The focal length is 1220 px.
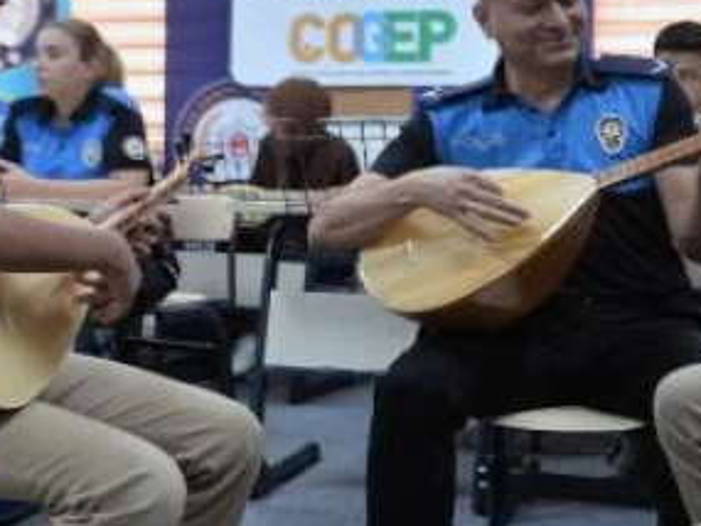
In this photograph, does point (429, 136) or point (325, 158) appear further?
point (325, 158)

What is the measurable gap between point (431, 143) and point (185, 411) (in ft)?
2.58

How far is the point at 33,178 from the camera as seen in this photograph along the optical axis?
3.66 m

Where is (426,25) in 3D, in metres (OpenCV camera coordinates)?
(0.33, -1.00, 5.16)

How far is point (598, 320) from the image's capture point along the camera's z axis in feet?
6.61

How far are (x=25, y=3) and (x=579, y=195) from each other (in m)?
4.56

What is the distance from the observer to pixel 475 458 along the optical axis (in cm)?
327

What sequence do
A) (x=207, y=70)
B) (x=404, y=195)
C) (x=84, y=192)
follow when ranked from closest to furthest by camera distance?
(x=404, y=195), (x=84, y=192), (x=207, y=70)

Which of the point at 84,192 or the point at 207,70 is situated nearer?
the point at 84,192

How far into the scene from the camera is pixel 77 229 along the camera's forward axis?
1.51 meters

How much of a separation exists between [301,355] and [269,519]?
1.37ft

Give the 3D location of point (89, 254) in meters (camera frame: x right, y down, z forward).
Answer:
(-0.30, -0.01, 1.52)

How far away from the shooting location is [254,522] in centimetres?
287

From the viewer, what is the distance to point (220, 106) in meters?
5.60

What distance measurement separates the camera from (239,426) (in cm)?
176

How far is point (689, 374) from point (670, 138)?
2.11 feet

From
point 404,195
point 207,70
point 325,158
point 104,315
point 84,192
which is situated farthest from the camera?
point 207,70

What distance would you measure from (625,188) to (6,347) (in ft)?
3.51

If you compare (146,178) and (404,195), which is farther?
(146,178)

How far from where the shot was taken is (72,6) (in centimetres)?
613

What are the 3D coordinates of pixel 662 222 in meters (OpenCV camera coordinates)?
(0.55, -0.07, 2.09)

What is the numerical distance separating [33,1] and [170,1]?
2.25 ft

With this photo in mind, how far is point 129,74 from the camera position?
20.0 feet
